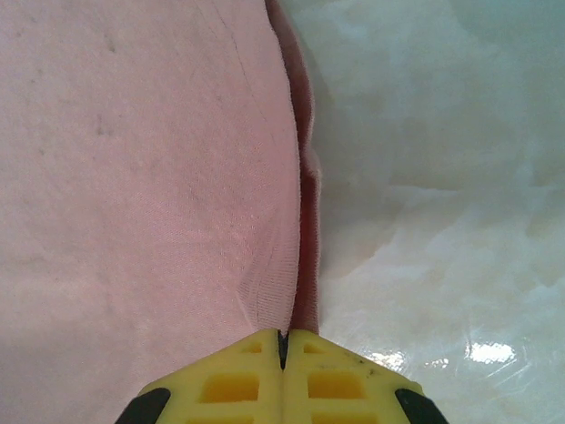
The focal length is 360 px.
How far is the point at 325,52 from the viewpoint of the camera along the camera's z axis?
4.95 inches

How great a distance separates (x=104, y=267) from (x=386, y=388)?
0.481 ft

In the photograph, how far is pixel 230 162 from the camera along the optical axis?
0.14m

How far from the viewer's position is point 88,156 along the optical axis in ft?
0.53

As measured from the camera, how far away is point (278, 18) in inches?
4.95

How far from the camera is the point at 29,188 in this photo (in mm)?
173

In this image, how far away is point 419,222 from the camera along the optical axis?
0.415ft

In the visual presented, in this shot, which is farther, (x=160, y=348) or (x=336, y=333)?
(x=160, y=348)

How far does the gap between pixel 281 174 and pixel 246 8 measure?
61mm

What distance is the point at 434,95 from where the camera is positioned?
0.12 metres

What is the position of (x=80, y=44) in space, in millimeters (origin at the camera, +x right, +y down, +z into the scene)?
(-86, -72, 152)

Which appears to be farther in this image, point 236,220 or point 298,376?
point 236,220

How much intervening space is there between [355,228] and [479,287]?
1.88 inches

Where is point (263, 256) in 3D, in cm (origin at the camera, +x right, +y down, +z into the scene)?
(-0.7, 1.7, 13.8)

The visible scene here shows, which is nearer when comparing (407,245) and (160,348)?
(407,245)

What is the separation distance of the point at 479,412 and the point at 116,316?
0.16 m

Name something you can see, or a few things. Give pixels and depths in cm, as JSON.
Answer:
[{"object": "pink cloth", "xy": [128, 174], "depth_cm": 15.5}]

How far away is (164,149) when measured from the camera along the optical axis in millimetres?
148
